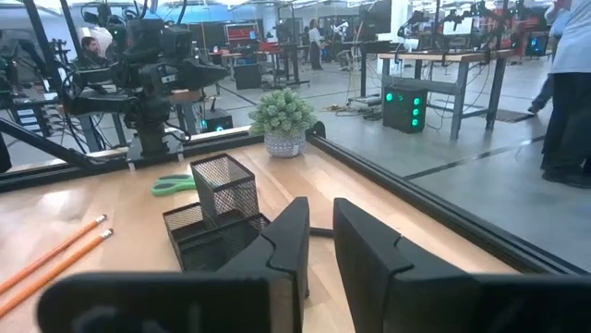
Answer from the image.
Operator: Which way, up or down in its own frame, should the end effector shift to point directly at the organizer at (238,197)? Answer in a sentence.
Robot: For pointing at the organizer at (238,197), the required vertical shift in the gripper frame is down.
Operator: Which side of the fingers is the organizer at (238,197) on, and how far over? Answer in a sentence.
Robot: Measured sideways from the fingers, the position of the organizer at (238,197) is 8 centimeters to the left.
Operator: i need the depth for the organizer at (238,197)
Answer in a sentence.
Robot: Measured from the camera, the organizer at (238,197) is 36 centimeters away.
